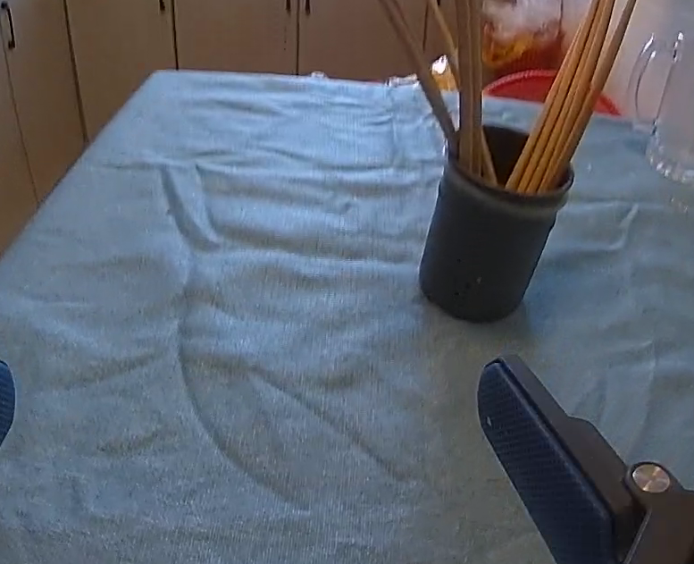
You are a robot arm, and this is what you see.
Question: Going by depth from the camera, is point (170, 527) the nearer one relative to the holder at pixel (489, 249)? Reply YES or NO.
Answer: YES

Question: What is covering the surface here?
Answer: A wrinkled light blue cloth.

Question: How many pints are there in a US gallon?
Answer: There are 8 pints in a US gallon.

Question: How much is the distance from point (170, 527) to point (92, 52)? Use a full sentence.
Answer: A string stretched from point (170, 527) to point (92, 52) would measure 64.2 inches.

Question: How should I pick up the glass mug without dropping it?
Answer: Grip it firmly by the handle.

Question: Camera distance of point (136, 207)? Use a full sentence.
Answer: Point (136, 207) is at a depth of 15.6 inches.

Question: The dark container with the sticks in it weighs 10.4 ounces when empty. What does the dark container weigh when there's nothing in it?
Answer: It weighs 10.4 ounces when empty.

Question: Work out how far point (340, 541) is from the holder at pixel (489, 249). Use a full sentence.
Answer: As the crow flies, point (340, 541) to the holder at pixel (489, 249) is 7.0 inches.

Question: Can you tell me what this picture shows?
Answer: A dark cup full of wooden sticks stands on a table covered with a blue cloth, with a clear mug at the right, cabinets behind and gripper fingers at the edges.

